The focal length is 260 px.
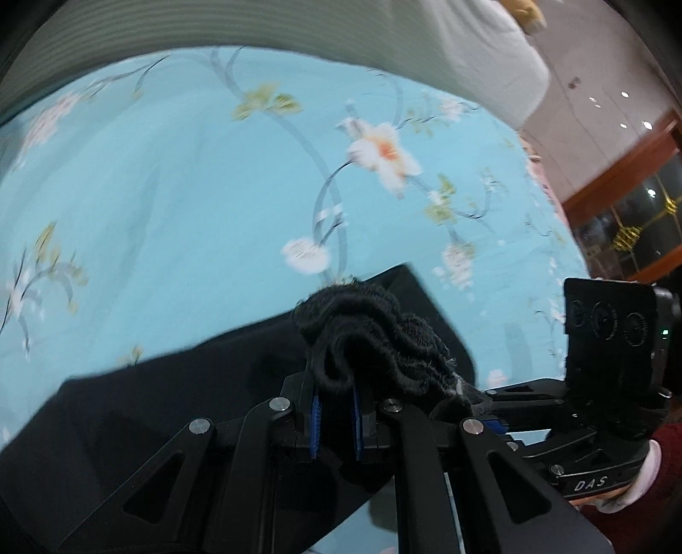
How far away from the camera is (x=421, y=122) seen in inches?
13.68

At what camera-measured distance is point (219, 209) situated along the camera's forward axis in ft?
0.596

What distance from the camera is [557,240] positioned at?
1.594ft

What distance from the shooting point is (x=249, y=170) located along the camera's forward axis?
0.203 m

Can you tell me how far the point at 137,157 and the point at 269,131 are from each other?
0.425 ft

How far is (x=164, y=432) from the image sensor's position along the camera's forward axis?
0.096 metres

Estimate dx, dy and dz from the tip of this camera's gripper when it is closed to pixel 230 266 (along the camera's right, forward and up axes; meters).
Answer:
(-0.073, 0.042, 0.048)

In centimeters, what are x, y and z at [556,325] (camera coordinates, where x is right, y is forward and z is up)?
(39.1, 34.0, -7.1)

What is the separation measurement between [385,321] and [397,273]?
0.389 ft

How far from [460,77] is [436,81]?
76 mm

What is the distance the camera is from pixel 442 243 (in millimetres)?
279

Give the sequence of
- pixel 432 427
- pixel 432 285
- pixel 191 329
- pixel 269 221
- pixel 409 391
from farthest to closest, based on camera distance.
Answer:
pixel 432 285, pixel 269 221, pixel 191 329, pixel 409 391, pixel 432 427

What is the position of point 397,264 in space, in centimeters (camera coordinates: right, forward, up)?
(5.7, 23.8, 2.0)

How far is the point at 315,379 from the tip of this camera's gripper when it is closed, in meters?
0.033

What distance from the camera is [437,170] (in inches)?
12.88

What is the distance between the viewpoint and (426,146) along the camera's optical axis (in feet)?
1.096

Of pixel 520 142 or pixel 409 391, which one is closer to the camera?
pixel 409 391

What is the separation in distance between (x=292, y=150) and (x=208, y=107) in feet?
0.327

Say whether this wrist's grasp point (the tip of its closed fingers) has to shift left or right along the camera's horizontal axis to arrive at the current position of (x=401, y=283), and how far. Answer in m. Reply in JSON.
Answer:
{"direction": "right", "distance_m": 0.054}

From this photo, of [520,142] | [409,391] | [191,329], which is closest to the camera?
[409,391]

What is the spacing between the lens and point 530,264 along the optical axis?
36.1 cm

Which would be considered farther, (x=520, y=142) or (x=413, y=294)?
(x=520, y=142)

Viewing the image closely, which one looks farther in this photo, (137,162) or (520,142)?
(520,142)

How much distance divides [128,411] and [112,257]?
11.0 centimetres

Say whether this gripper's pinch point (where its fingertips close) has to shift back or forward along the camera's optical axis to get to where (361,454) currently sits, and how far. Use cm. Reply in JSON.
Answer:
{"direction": "back", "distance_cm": 6.3}

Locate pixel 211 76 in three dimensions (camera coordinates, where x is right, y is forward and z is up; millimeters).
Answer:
(-131, 187, 220)

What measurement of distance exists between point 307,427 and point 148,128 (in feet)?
0.850
